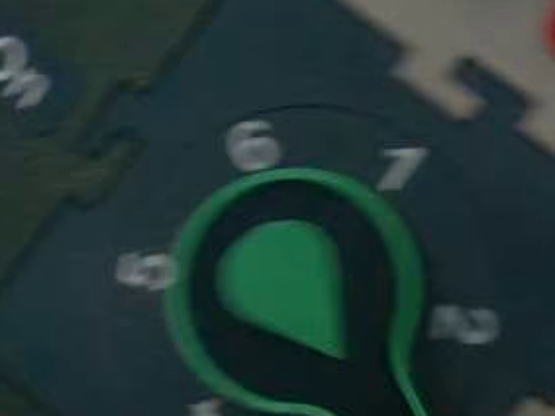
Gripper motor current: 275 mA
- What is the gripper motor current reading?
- The gripper motor current is 275 mA.
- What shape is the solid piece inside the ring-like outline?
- It is like a teardrop, rounded on one side and narrowing to a corner.
- Is the spot seen at (302, 301) at a shallower depth than pixel (46, 250)? Answer yes or no.
- yes
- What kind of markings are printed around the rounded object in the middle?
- Pale numbers
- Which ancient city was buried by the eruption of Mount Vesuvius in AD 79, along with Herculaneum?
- Pompeii
- Estimate how far from the lens pixel (85, 212) is. I need it in cm.
- 16.6 cm
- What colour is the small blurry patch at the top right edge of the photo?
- Red
